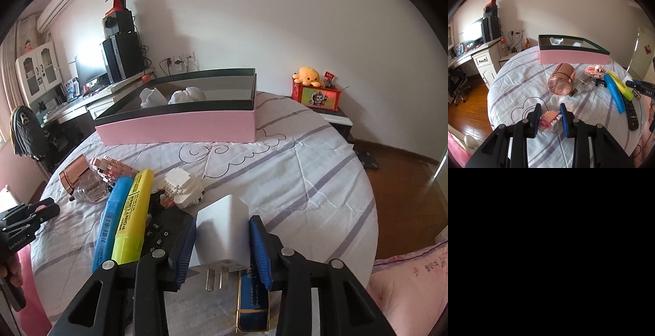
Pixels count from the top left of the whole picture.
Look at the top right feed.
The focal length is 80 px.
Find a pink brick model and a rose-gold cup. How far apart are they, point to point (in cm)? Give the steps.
Pink brick model: at (596, 71), depth ~ 15.3 cm
Rose-gold cup: at (562, 80), depth ~ 13.1 cm
Offset across the image ~ 8.6 cm
Depth offset = 15.3 - 13.1 = 2.2 cm
Total distance = sqrt(offset across the image**2 + depth offset**2) = sqrt(8.6**2 + 2.2**2) = 8.9 cm
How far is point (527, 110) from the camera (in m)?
0.122
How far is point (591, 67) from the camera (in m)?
0.158
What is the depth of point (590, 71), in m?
0.160
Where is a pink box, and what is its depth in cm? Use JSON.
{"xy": [574, 56], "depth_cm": 23.3}
